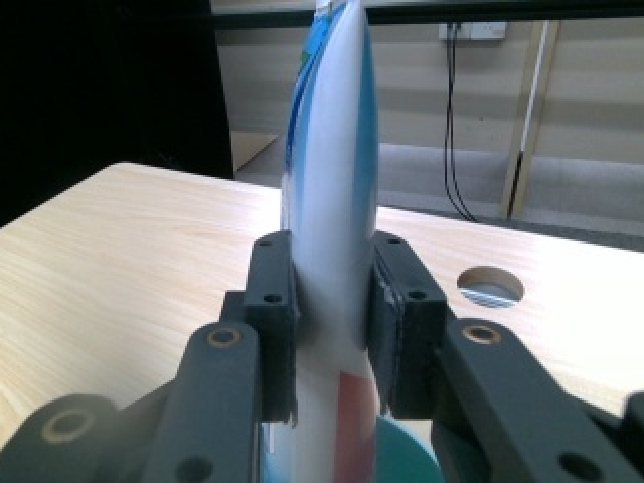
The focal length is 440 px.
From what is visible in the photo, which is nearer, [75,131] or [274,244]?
[274,244]

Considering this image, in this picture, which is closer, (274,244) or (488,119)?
(274,244)

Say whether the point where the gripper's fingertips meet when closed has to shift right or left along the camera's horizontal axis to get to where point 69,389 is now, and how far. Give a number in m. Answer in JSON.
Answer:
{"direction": "left", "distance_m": 0.188}

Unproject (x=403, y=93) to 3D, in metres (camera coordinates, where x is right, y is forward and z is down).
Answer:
(0.264, 1.456, -0.485)

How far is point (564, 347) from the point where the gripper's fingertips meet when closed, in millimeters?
268

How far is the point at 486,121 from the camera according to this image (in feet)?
4.619

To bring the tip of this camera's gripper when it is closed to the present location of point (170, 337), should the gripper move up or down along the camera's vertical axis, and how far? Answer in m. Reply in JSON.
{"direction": "down", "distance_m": 0.071}

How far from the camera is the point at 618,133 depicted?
1.284 m

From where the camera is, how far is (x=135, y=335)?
13.84 inches

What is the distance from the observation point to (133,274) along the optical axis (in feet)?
1.369

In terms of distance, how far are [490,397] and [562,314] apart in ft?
1.046

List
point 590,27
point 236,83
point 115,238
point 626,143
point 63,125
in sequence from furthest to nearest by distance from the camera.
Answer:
point 236,83
point 626,143
point 590,27
point 63,125
point 115,238

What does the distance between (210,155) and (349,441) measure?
1404mm

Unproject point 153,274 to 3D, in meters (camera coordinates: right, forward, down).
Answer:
(-0.164, 0.414, 0.032)

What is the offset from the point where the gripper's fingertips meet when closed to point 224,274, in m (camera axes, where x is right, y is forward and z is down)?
(-0.092, 0.292, 0.025)

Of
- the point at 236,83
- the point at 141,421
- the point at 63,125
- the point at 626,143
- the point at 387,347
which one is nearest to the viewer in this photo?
the point at 141,421

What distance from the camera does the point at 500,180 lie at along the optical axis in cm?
154.4

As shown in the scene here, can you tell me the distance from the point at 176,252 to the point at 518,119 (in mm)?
1240

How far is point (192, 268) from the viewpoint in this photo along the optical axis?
0.417 metres

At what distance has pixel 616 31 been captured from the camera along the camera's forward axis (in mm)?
1151

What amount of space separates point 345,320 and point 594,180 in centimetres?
174.0

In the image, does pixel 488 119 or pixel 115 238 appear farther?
pixel 488 119

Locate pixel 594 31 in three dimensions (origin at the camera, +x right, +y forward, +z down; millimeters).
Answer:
(693, 1168, -538)

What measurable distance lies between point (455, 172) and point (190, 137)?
0.914 m

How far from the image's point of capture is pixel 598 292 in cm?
35.0

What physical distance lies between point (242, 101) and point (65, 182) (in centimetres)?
83.2

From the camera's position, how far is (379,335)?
0.085m
